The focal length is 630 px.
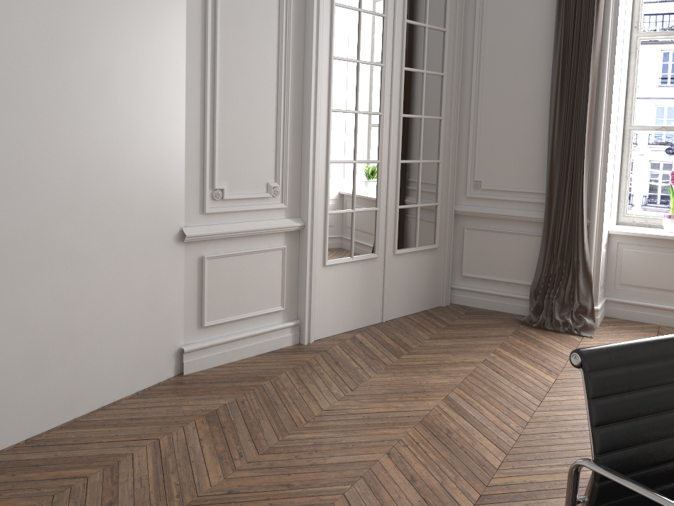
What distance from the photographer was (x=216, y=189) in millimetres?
3526

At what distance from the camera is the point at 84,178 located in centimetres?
284

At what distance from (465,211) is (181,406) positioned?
2.80 meters

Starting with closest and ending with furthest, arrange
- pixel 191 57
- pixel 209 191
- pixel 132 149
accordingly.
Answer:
pixel 132 149 → pixel 191 57 → pixel 209 191

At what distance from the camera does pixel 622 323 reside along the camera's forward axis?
4.79m

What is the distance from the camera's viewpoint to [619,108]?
4.69m

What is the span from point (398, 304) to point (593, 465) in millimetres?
3542

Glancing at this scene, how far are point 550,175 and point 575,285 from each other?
824 millimetres

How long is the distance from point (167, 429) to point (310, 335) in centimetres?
137

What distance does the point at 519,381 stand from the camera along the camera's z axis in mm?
3591

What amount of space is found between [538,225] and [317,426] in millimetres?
2645

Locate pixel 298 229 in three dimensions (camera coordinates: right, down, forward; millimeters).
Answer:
(-241, -149, 3959)

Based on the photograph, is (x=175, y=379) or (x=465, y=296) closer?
(x=175, y=379)

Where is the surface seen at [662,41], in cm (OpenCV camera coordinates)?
(384, -249, 716)

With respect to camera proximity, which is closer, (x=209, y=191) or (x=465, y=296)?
(x=209, y=191)

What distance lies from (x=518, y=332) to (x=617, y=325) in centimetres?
86

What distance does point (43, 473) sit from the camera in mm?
2526

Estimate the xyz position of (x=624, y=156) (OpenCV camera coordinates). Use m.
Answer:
(2.33, -0.78, 5.00)

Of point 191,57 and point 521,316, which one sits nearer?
point 191,57

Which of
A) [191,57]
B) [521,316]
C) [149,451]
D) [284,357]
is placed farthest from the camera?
[521,316]

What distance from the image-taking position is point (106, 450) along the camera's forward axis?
107 inches

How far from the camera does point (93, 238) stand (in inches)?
115

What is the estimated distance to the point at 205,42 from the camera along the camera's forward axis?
3.32 metres
